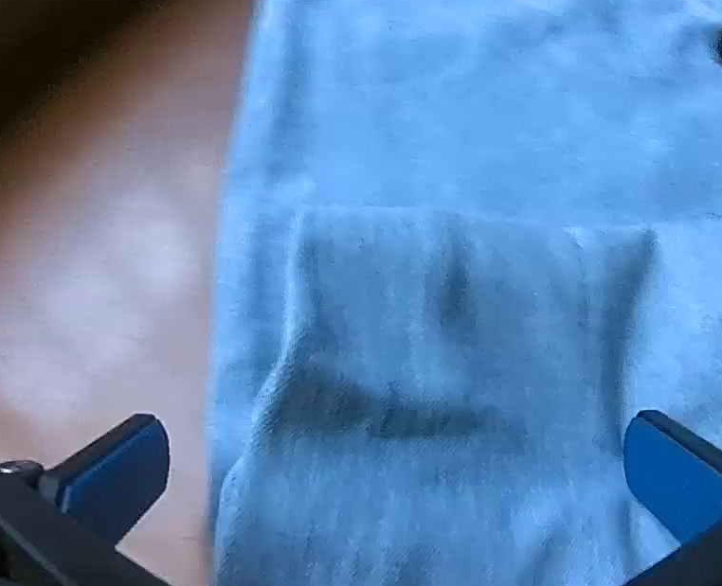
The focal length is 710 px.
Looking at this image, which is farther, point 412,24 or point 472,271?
point 412,24

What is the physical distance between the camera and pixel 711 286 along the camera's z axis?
167 mm

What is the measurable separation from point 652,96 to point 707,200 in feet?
0.172

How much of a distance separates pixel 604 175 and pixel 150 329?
14.7 centimetres

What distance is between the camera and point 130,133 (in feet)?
0.862

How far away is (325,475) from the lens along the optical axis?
0.499 feet

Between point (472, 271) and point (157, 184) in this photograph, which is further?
point (157, 184)

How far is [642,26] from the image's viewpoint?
0.826ft

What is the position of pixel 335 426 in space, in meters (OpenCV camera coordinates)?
(-0.006, 0.030, 0.155)

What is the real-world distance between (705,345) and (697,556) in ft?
0.339

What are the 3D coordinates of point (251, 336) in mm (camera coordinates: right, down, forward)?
(-28, 11, 182)

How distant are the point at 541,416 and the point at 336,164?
11.2cm

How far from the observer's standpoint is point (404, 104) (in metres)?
0.242

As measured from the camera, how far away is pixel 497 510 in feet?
0.480

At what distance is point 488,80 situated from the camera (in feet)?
0.801

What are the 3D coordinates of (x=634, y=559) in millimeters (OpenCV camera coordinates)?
(58, 58, 136)

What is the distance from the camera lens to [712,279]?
168 mm

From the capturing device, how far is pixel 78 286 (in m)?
0.217

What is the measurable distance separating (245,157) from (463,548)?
149 millimetres

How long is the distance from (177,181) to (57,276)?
0.178 ft

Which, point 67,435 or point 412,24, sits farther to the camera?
point 412,24
